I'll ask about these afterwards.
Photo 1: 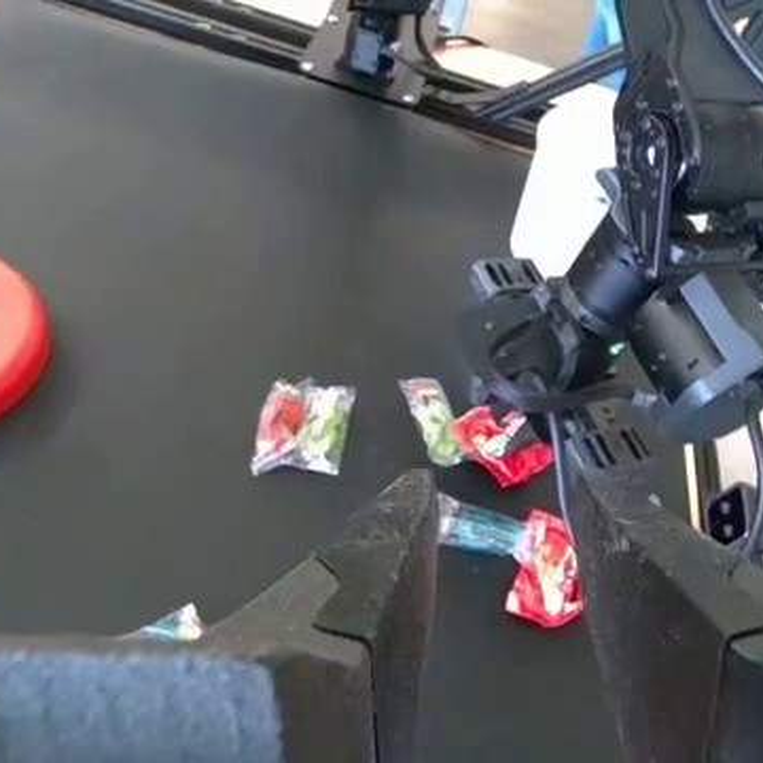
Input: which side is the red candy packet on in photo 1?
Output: right
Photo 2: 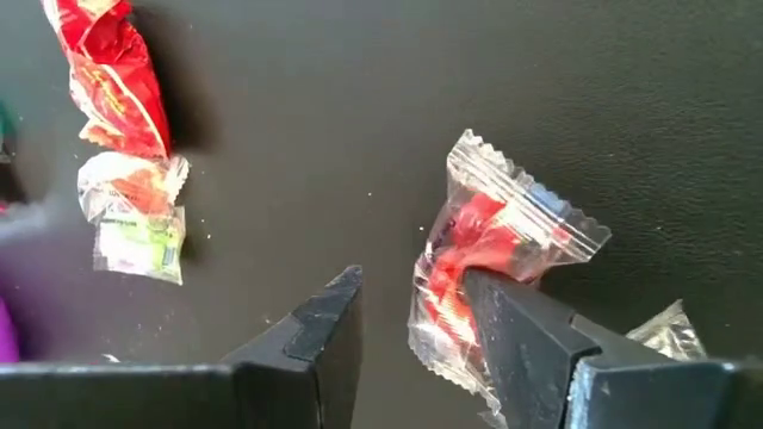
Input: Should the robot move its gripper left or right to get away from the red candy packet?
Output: right
